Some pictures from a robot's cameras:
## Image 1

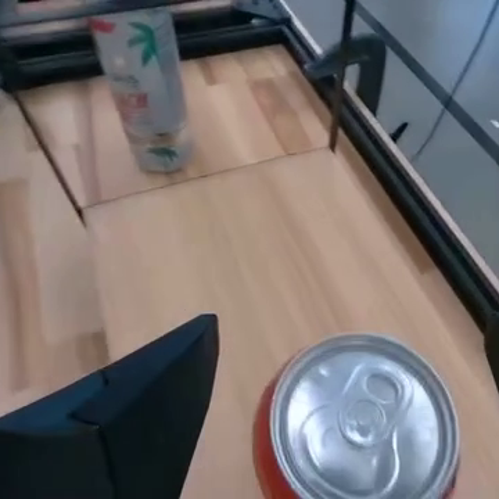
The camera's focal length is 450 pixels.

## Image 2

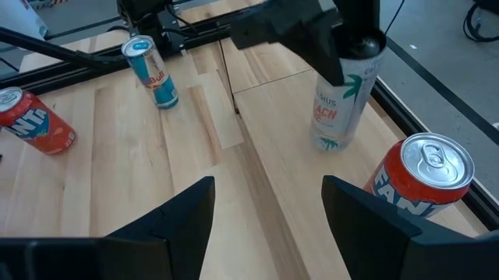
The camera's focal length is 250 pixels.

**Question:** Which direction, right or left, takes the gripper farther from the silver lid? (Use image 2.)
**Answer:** left

